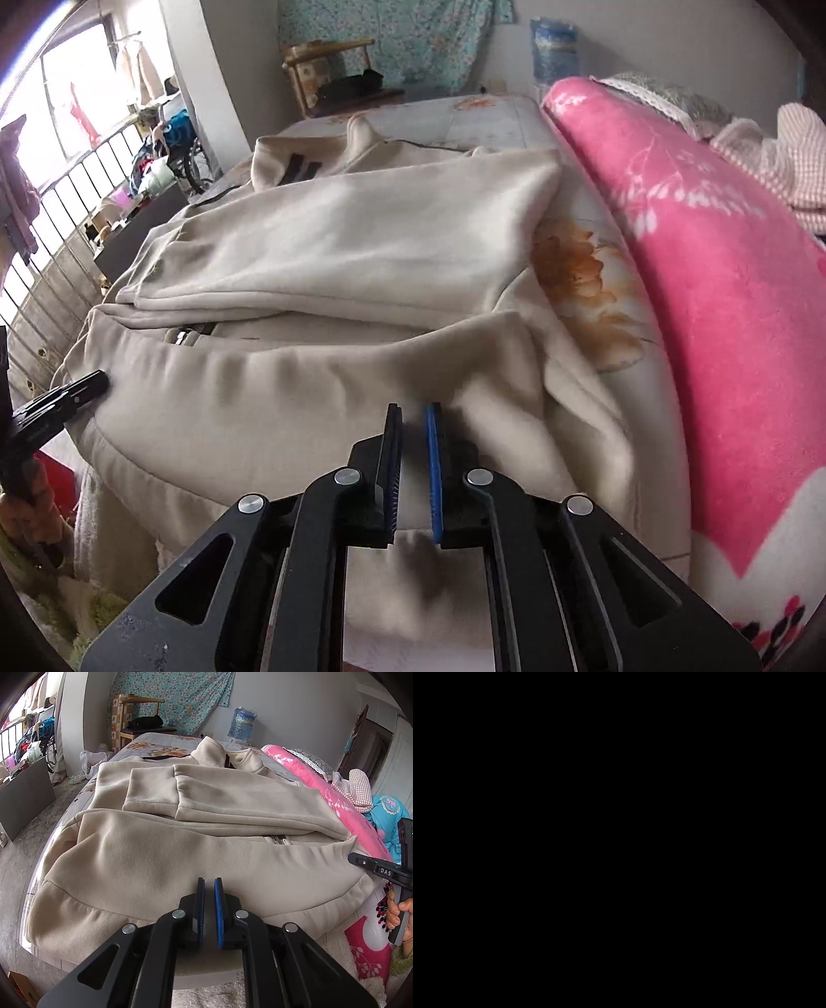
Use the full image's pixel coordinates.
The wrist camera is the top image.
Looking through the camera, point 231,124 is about 115 centimetres away.
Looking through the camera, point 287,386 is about 14 centimetres away.
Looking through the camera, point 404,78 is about 136 centimetres away.
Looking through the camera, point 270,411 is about 13 centimetres away.
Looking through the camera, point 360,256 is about 16 centimetres away.
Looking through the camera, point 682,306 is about 13 centimetres away.
